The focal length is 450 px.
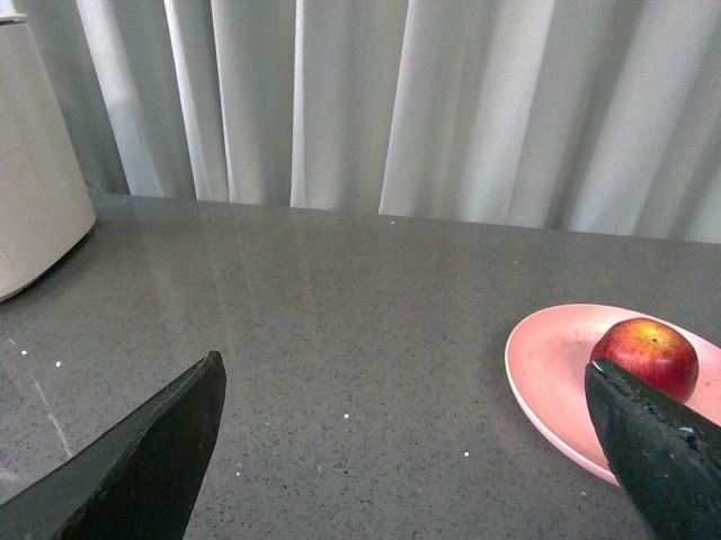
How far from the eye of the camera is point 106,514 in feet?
0.20

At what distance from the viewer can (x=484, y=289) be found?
1.829 feet

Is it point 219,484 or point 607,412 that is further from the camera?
point 219,484

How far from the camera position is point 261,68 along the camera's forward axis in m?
0.65

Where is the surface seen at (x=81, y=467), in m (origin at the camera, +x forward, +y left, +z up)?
(0.066, 0.041, -0.028)

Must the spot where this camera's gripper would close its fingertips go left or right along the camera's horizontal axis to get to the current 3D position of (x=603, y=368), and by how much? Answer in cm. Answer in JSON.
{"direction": "right", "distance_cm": 4.2}

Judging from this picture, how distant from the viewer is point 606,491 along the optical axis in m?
0.33

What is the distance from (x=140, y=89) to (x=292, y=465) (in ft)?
2.05

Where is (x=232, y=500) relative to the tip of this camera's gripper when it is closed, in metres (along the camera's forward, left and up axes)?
(0.221, 0.101, -0.140)

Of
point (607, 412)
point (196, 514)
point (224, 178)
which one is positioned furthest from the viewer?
point (224, 178)

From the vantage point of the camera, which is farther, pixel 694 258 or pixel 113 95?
pixel 113 95

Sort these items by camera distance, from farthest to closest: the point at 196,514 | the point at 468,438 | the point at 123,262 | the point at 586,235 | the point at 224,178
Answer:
the point at 224,178 > the point at 586,235 > the point at 123,262 > the point at 468,438 > the point at 196,514

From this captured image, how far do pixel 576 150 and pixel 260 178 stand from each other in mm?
497

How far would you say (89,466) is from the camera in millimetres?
66

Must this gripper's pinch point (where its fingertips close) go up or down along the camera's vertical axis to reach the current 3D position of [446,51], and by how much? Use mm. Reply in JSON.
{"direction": "up", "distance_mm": 325}

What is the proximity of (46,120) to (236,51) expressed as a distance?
0.842ft

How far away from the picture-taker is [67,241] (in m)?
0.60

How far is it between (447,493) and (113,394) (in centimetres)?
30.7

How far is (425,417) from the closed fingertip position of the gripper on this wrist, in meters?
0.31

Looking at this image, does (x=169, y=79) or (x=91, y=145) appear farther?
(x=91, y=145)

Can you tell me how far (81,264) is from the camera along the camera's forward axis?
2.002 feet

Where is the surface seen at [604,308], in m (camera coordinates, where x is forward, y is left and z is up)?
(0.482, -0.264, -0.035)

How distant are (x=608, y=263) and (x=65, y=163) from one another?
0.74 meters

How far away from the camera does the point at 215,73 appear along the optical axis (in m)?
0.66

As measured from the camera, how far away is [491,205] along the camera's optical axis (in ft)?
2.33

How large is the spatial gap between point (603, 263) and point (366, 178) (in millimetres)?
374

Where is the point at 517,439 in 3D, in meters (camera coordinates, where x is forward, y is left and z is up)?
(0.369, -0.130, -0.134)
